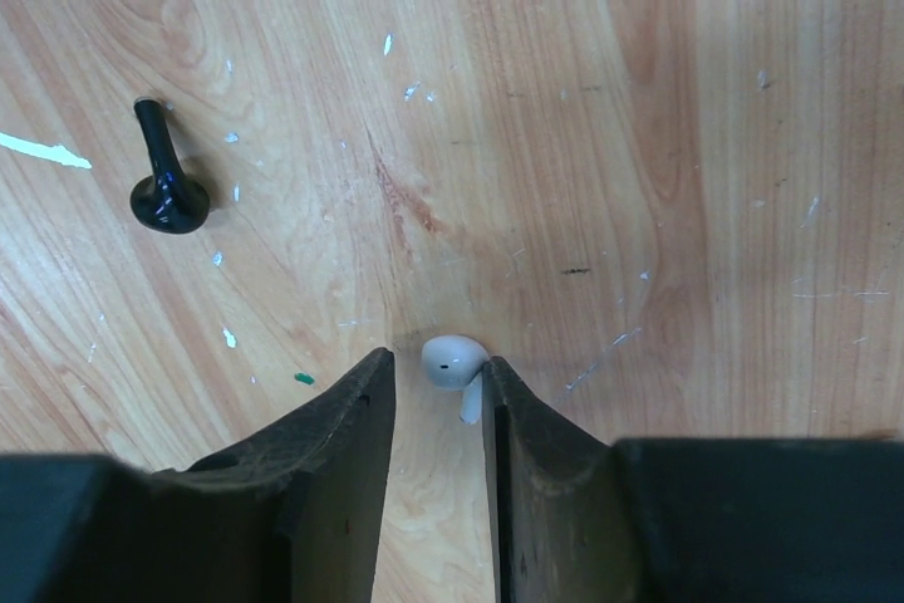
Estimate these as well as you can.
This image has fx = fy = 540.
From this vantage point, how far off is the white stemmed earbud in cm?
15.1 cm
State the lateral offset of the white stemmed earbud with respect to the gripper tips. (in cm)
right: 0.5 cm
